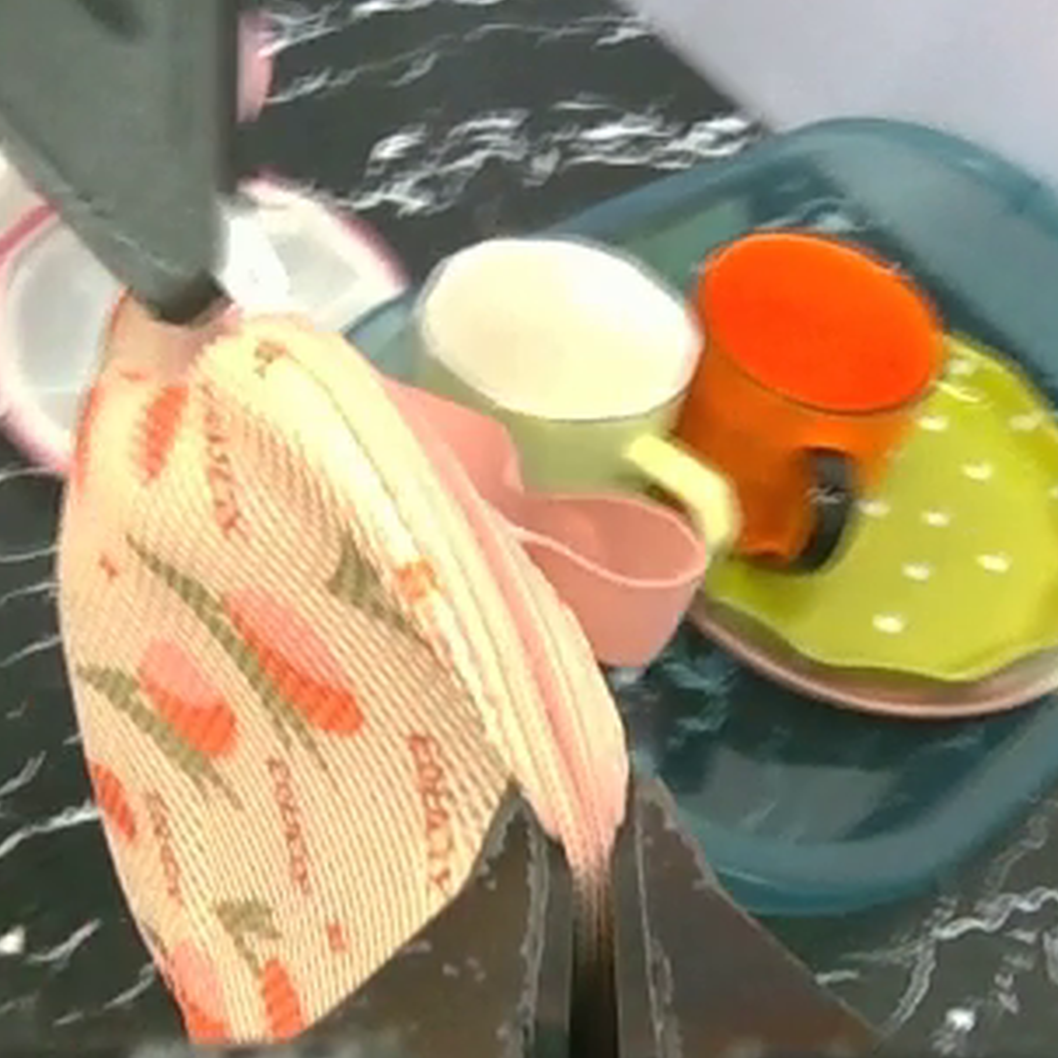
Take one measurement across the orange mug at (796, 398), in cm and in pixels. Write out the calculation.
Actual span ≈ 7.0 cm
Edge pixels: (707, 348), (892, 453)
Span in the image = √((892 − 707)² + (453 − 348)²) = 213 px
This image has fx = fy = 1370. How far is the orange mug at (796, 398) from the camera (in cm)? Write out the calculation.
Distance = focal length × actual span ÷ span in the image = 1370 × 7.0 ÷ 213 = 45.0 cm
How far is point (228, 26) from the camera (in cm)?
19.1
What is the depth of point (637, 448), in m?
0.405
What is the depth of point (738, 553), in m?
0.488
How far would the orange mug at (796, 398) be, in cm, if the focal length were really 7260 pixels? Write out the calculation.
Distance = focal length × actual span ÷ span in the image = 7260 × 7.0 ÷ 213 = 238.6 cm
